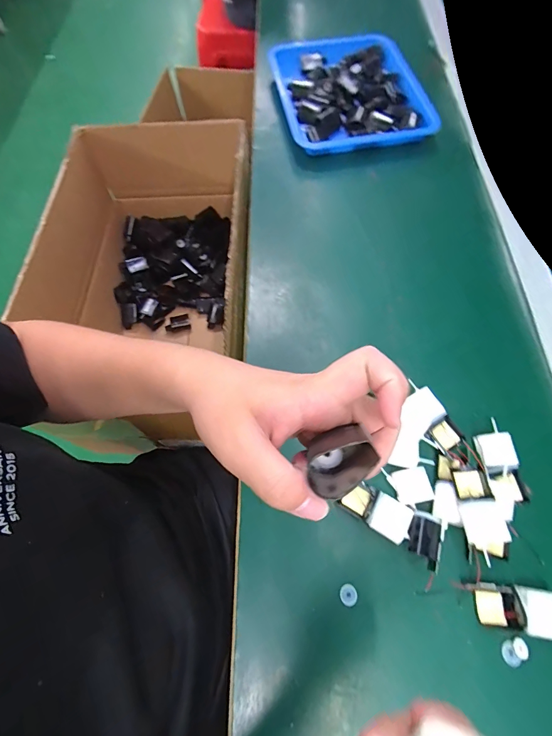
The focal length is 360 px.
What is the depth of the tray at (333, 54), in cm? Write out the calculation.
Edges: (278, 95), (427, 95)
True size ≈ 29.4 cm
Apparent size = 427 - 278 = 149 px
Distance from the camera = focal length × true size / apparent size = 360 × 29.4 / 149 = 71.0 cm
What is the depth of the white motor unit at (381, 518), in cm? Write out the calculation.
Edges: (343, 496), (409, 539)
True size ≈ 8.5 cm
Apparent size = √((409 - 343)² + (539 - 496)²) = 79 px
Distance from the camera = focal length × true size / apparent size = 360 × 8.5 / 79 = 38.7 cm
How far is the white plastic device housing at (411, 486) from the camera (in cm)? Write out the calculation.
Edges: (382, 470), (433, 499)
True size ≈ 6.5 cm
Apparent size = √((433 - 382)² + (499 - 470)²) = 59 px
Distance from the camera = focal length × true size / apparent size = 360 × 6.5 / 59 = 39.7 cm
